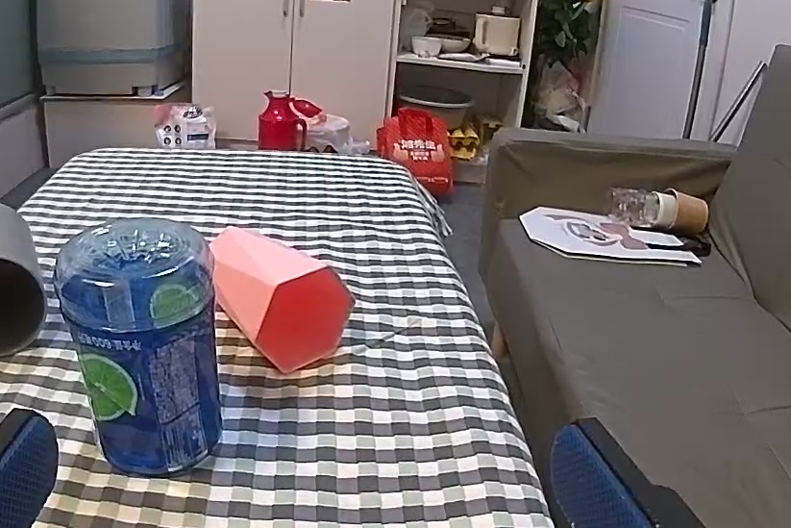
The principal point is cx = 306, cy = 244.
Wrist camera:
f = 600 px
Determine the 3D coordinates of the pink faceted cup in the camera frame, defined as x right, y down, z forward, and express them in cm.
(-1.6, 2.7, 32.3)

